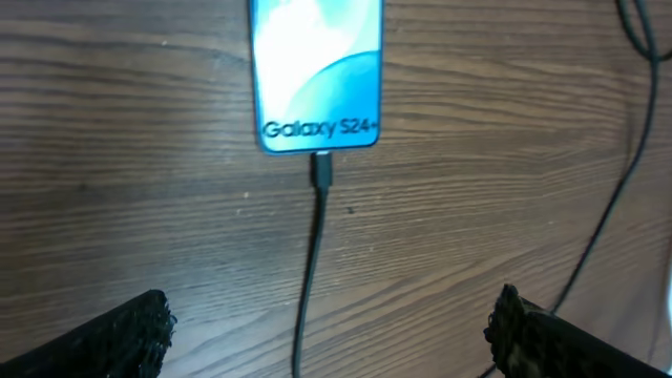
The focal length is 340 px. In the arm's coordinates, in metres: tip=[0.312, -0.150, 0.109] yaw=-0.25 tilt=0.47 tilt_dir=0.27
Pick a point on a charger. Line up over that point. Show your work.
Charger: pixel (312, 261)
Where the gripper would land: (252, 204)
Error right in the picture: about 0.036 m
Error up in the picture: about -0.041 m
Picture right, in the arm's axes = (cos(yaw), sin(yaw)) = (cos(-0.25), sin(-0.25)) = (0.969, -0.247)
Picture up, in the arm's axes = (-sin(yaw), cos(yaw)) = (0.247, 0.969)
Move = error right * picture right + error up * picture up = 0.036 * (0.969, -0.247) + (-0.041) * (0.247, 0.969) = (0.025, -0.049) m
Target = tip + move = (0.312, -0.150) + (0.025, -0.049) = (0.337, -0.199) m
Length of the move = sqrt(0.025^2 + (-0.049)^2) = 0.055 m
Lined up to begin with (within 0.02 m)? 0.055 >= 0.02, so no
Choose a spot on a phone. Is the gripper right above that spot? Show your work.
Phone: pixel (315, 72)
Where the gripper would land: (252, 204)
Error right in the picture: about 0.036 m
Error up in the picture: about 0.075 m
Picture right, in the arm's axes = (cos(yaw), sin(yaw)) = (cos(-0.25), sin(-0.25)) = (0.969, -0.247)
Picture up, in the arm's axes = (-sin(yaw), cos(yaw)) = (0.247, 0.969)
Move = error right * picture right + error up * picture up = 0.036 * (0.969, -0.247) + 0.075 * (0.247, 0.969) = (0.053, 0.064) m
Target = tip + move = (0.312, -0.150) + (0.053, 0.064) = (0.365, -0.086) m
Length of the move = sqrt(0.053^2 + 0.064^2) = 0.083 m
Lined up (within 0.02 m)? 0.083 >= 0.02, so no
